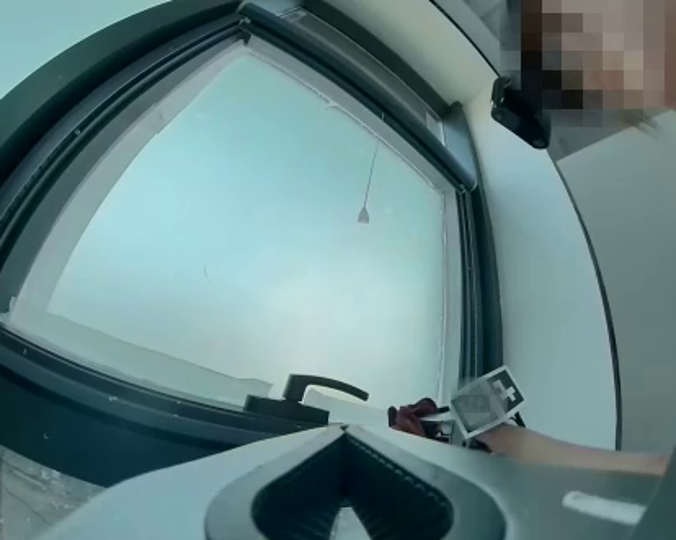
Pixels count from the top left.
As far as I can tell, the cloth at x=415, y=420 is 34.9 centimeters from the camera.
As far as I can tell, the marker cube at x=492, y=402 is 25.4 centimeters from the camera.
As far as I can tell, the spot at x=469, y=248 is 64.7 centimeters from the camera.
As far as I can tell, the spot at x=190, y=286 is 30.0 centimeters from the camera.
